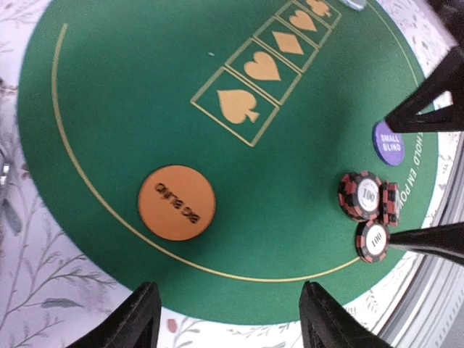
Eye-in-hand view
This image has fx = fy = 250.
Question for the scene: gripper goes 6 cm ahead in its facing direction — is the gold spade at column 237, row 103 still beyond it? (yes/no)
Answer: Yes.
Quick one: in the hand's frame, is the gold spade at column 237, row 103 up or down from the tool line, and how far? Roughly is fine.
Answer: 2 in up.
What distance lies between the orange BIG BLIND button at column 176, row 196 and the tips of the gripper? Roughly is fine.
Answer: 3 in.
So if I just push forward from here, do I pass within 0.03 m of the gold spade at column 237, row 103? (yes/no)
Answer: No.
